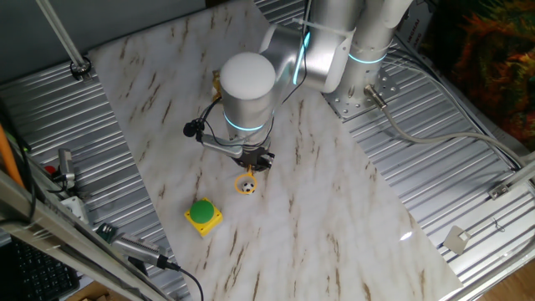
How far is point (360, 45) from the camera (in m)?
1.04
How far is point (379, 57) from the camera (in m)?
1.09
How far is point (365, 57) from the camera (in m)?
1.07
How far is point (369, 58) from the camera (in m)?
1.07
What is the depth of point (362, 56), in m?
1.07
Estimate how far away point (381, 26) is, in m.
0.97
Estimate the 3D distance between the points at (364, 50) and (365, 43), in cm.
2.8
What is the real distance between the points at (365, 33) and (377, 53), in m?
0.08
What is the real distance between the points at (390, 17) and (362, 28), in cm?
8.2
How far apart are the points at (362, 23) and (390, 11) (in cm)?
9.5
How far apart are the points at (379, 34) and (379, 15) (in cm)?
6.6
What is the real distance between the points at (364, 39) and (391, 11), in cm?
12.2
